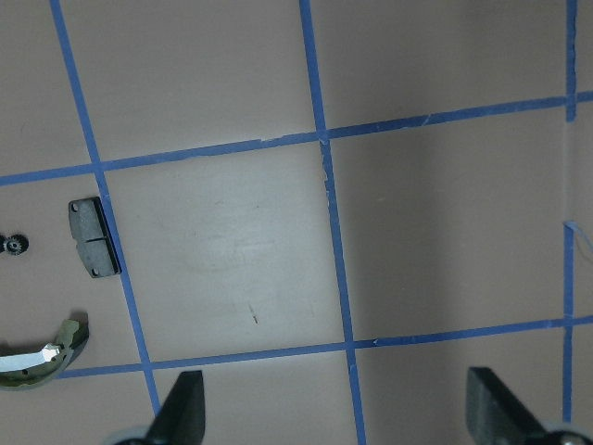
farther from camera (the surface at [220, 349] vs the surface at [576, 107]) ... the surface at [220, 349]
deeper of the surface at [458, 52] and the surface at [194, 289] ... the surface at [194, 289]
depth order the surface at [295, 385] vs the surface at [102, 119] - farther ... the surface at [295, 385]
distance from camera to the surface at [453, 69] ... 414mm
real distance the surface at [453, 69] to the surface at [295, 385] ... 384mm
